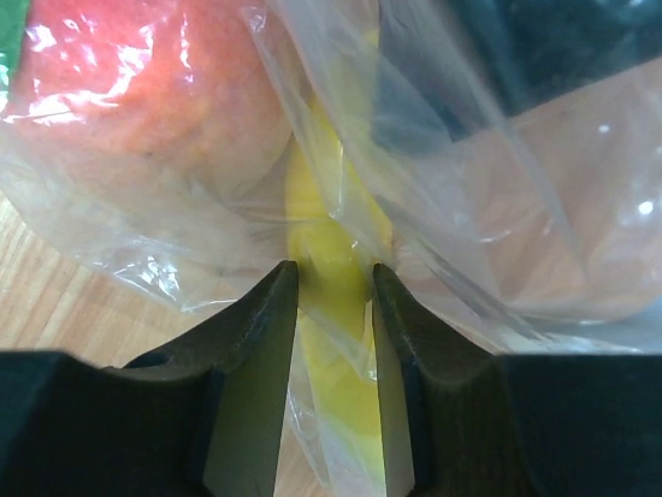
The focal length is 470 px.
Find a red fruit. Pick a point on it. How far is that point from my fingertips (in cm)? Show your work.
Where the fingertips would meet: at (333, 275), depth ≈ 14.9 cm
Red fruit: at (142, 83), depth ≈ 14.5 cm
Forward = object depth - fingertip depth = 14.5 - 14.9 = -0.4 cm
Right of the fingertips ≈ -5.9 cm
Down from the fingertips ≈ -6.0 cm
Distance = √(forward² + right² + down²) = √((-0.4)² + (-5.9)² + (-6.0)²) = 8.4 cm
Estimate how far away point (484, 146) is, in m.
0.182
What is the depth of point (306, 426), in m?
0.185
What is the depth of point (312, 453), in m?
0.189
